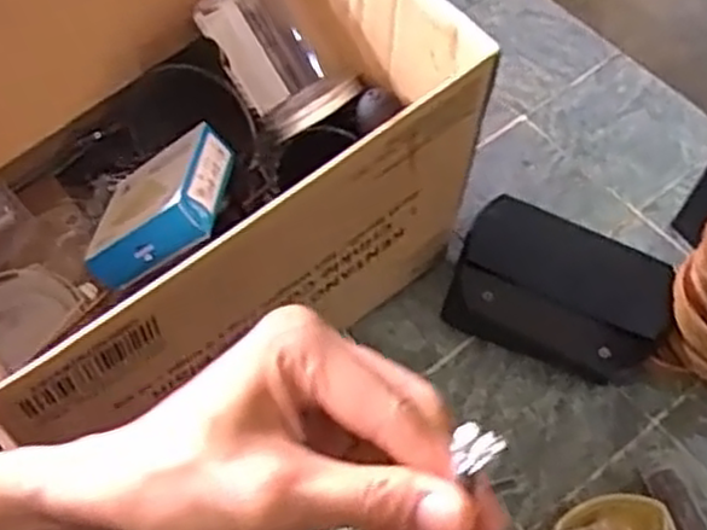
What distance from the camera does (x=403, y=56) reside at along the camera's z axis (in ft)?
2.195

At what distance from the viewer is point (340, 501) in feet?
0.853

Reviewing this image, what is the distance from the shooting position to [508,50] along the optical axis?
95.8 cm

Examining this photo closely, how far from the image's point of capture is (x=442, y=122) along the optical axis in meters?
0.597

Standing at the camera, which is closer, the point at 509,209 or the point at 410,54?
the point at 410,54

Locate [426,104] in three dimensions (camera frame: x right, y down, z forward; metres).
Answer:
(0.046, -0.103, 0.561)

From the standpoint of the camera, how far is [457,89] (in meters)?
0.580

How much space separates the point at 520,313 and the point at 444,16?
9.98 inches

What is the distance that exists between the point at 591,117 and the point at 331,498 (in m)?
0.734

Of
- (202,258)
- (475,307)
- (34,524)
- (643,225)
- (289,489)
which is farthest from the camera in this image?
(643,225)

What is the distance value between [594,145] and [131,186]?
0.466m

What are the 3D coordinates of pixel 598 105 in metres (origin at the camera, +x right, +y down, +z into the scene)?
(0.255, -0.166, 0.923)

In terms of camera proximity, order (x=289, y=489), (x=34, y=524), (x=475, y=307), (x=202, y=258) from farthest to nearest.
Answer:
(x=475, y=307), (x=202, y=258), (x=34, y=524), (x=289, y=489)

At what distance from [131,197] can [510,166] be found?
0.372m

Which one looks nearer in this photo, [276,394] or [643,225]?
[276,394]

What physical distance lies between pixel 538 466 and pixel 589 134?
0.369 meters

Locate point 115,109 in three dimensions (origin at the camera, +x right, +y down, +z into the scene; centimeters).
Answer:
(-21.9, -14.3, 77.9)

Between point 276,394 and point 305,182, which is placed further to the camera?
point 305,182

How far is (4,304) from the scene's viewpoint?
710 mm

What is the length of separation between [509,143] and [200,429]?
666 millimetres

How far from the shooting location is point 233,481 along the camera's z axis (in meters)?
0.263

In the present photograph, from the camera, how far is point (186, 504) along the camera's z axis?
26.6 centimetres

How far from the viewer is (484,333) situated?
74.7 centimetres
